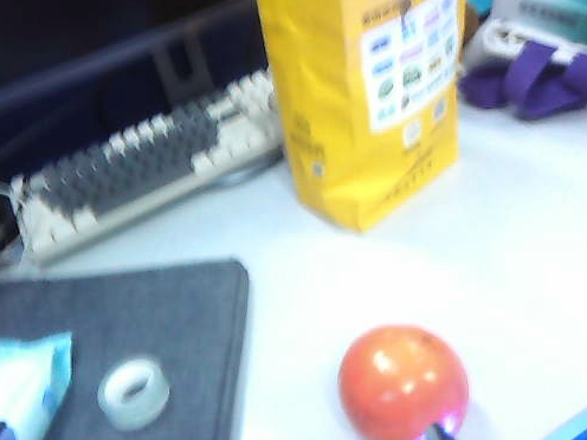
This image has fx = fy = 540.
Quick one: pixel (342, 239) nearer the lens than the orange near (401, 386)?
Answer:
no
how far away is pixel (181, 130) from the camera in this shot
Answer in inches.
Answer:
It's 25.3 in away.
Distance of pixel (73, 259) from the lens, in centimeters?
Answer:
The depth is 57.4 cm.
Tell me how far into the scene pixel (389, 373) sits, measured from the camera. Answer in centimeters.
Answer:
30.8 cm, roughly.
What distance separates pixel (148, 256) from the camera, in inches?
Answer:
Looks like 21.7 in.
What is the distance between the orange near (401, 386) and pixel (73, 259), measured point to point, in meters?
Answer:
Roughly 0.406 m in a straight line.
